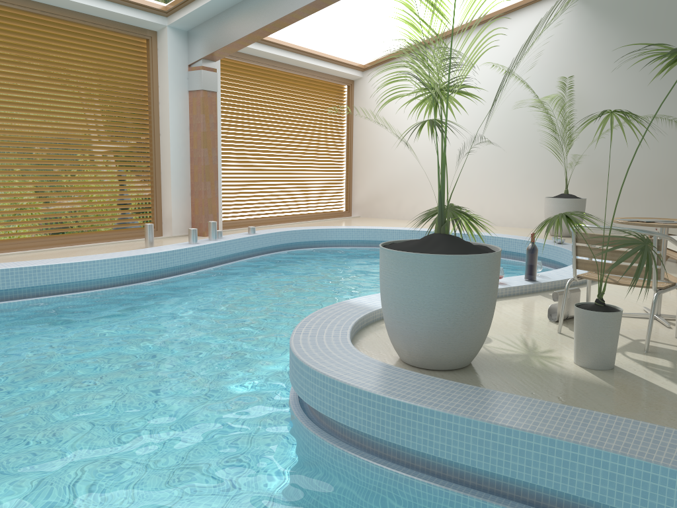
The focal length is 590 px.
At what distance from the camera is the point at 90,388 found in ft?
11.4

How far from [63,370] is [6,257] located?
363 cm

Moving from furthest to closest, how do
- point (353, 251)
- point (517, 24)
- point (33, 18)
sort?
point (517, 24) → point (353, 251) → point (33, 18)

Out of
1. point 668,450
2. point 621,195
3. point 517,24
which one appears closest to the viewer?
point 668,450

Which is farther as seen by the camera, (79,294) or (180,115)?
(180,115)

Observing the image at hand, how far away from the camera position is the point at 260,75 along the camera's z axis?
1088 centimetres

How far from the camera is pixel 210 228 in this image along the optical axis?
7877 millimetres

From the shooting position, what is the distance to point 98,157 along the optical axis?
824 cm

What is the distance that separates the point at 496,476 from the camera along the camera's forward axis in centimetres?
242

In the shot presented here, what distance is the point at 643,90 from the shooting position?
32.3 feet

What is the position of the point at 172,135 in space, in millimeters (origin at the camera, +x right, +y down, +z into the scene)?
(-2453, -1758, 8686)

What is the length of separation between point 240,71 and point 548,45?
5.57 m

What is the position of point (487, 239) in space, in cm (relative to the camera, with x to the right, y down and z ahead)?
(232, -23, 912)

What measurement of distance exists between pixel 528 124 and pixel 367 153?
3.55 m

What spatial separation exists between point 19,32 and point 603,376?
748cm

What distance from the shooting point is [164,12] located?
8256 millimetres

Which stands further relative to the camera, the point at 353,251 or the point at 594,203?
the point at 594,203

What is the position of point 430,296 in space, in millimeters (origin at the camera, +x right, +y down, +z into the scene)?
(460, 211, 2947)

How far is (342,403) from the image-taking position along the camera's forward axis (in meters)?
2.73

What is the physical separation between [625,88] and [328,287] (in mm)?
6841

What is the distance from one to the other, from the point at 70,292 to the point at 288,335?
2.80 m

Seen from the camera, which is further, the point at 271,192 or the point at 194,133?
the point at 271,192

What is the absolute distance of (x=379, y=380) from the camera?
8.99 feet
